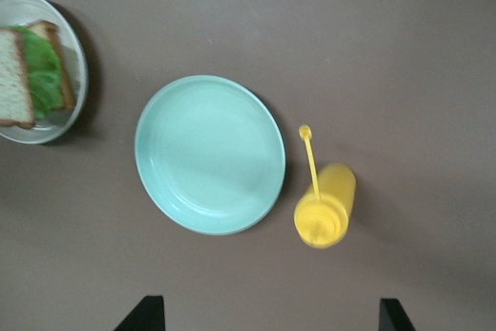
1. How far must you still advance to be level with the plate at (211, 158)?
About 31.4 cm
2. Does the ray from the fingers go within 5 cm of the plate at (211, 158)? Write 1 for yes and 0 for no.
0
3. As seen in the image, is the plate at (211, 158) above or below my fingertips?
Above
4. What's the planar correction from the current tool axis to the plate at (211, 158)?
Left 9.8 cm / up 4.1 cm
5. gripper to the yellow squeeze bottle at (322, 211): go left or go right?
Right
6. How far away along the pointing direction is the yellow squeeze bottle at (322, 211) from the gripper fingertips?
About 14.9 cm
